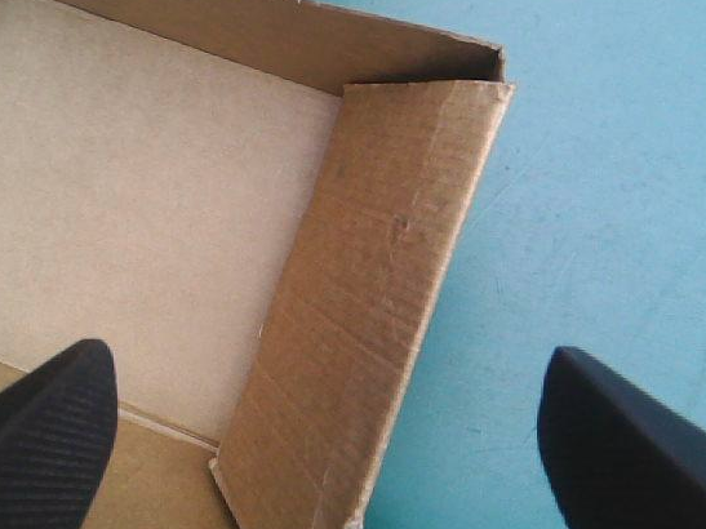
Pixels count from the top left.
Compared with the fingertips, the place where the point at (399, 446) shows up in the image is lower.
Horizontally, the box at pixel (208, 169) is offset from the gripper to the left.
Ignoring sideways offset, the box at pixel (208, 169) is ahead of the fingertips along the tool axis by 19 cm.
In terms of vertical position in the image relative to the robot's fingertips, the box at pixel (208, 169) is further up.
